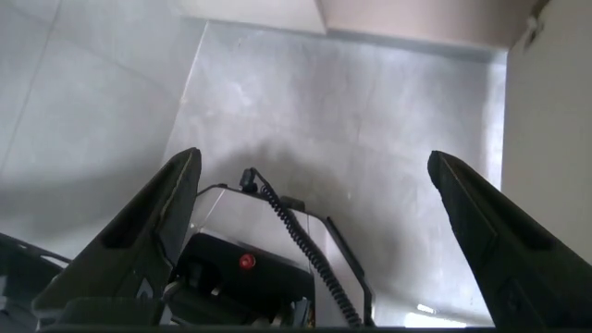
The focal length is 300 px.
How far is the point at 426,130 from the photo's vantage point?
74.2 centimetres

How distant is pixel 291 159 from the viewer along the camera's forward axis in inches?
32.89

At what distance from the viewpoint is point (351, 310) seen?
0.445 metres

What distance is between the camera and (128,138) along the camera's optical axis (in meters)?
0.811

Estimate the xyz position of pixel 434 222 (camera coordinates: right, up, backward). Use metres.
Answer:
(0.331, -0.136, -0.716)

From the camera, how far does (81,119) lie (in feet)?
2.240

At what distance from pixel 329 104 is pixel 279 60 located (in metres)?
0.204

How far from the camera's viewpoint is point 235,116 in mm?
900

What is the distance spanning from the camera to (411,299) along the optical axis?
72.1 centimetres

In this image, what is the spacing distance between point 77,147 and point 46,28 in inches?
10.05

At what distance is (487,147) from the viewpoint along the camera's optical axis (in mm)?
698

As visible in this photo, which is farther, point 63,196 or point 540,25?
point 63,196

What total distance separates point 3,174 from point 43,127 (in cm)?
11.4

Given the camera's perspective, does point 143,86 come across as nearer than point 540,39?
No

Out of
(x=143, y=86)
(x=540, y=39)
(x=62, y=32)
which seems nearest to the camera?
(x=540, y=39)

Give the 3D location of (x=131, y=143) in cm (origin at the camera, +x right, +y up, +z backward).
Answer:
(-44.9, 6.0, -82.5)

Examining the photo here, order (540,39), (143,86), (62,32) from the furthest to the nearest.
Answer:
1. (143,86)
2. (62,32)
3. (540,39)

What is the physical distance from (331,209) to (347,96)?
0.997 feet

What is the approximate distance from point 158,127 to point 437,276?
85.2 centimetres

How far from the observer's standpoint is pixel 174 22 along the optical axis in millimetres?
831

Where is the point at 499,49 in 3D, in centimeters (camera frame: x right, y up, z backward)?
(41.0, 23.3, -59.9)

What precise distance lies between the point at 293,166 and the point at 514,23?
0.571 metres

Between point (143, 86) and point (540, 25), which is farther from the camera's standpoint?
point (143, 86)
